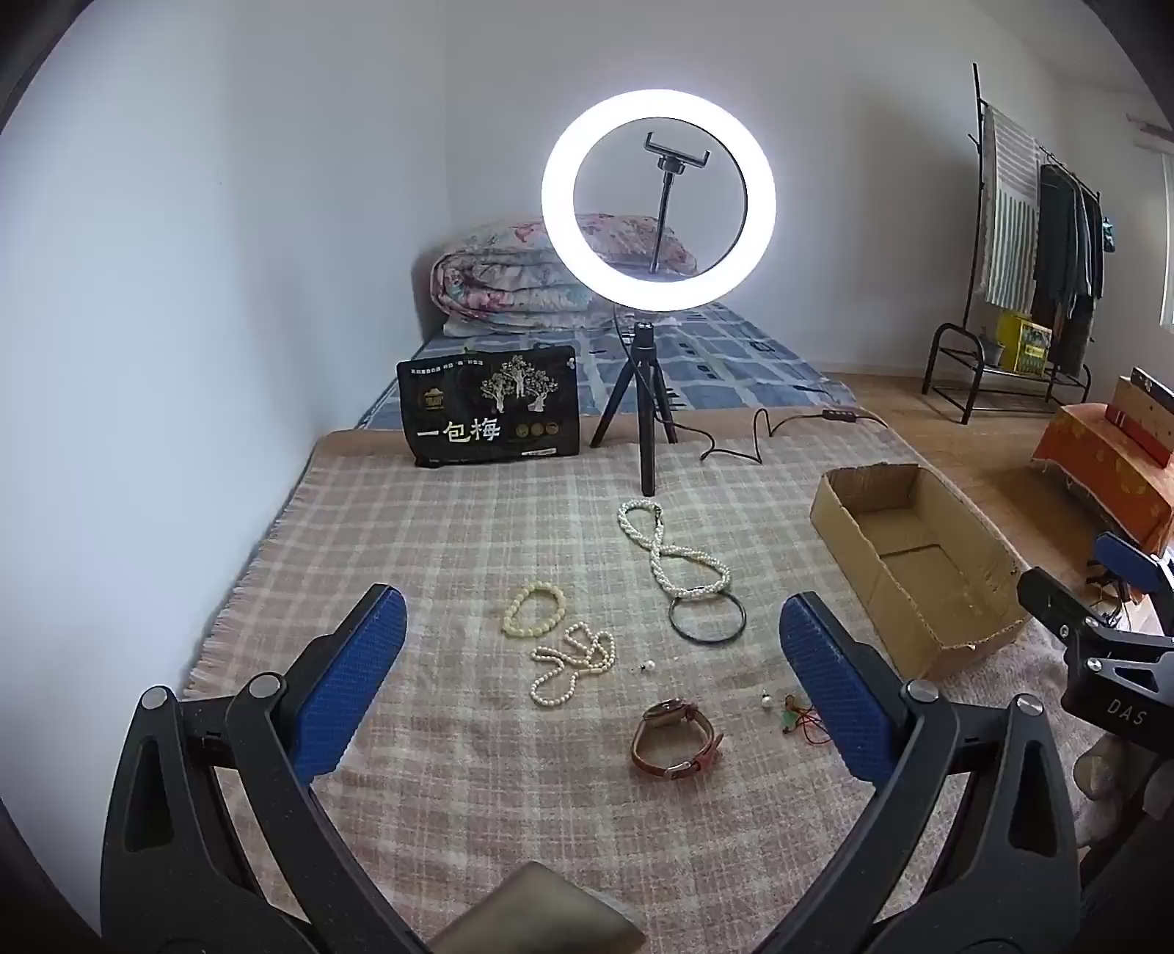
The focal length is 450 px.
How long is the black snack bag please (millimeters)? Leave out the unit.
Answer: 236
